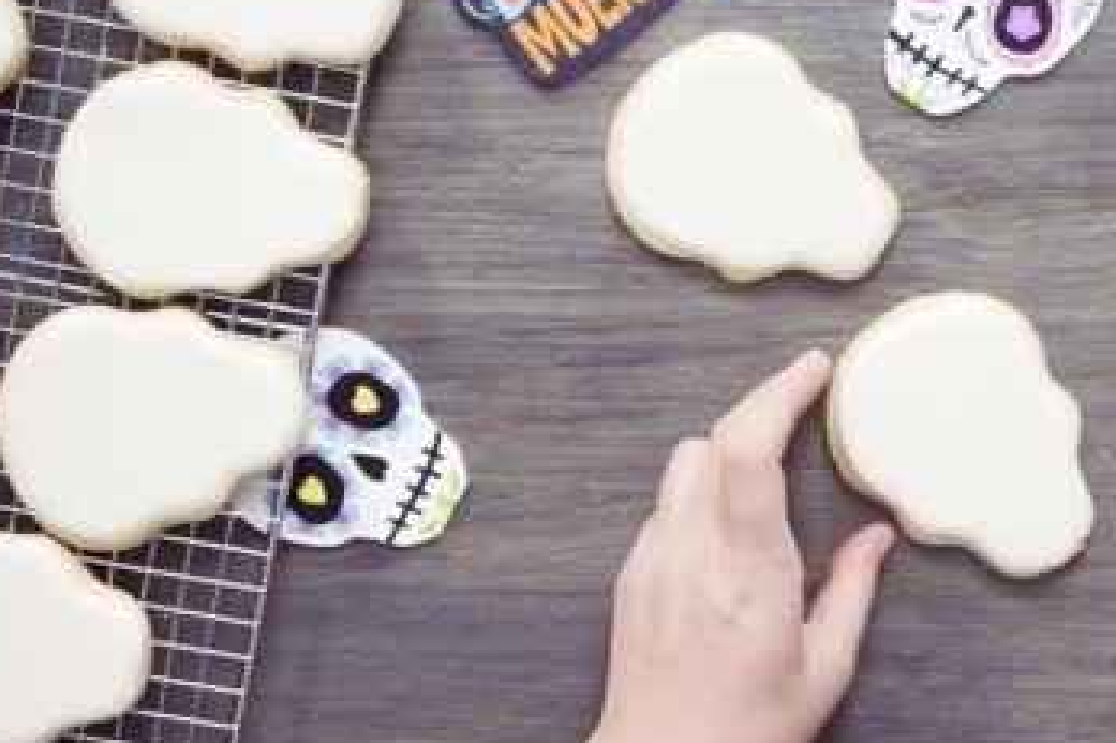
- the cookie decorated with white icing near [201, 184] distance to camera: 714 mm.
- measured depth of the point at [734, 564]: 710 mm.
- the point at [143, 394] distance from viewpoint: 713 mm.
